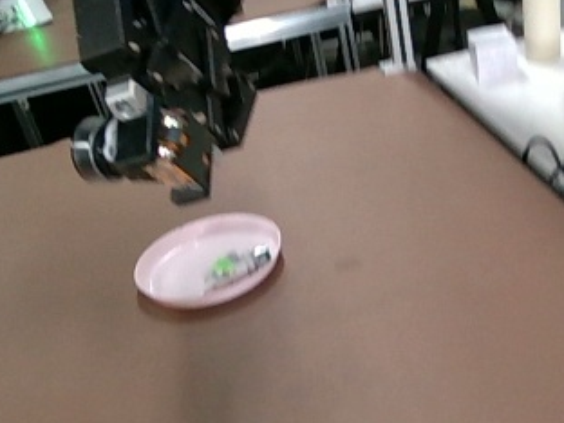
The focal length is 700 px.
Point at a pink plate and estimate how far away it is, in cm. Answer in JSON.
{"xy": [208, 261], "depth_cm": 88.0}
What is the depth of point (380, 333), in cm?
72.2
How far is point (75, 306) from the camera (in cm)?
84.9
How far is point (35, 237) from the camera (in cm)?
102.3
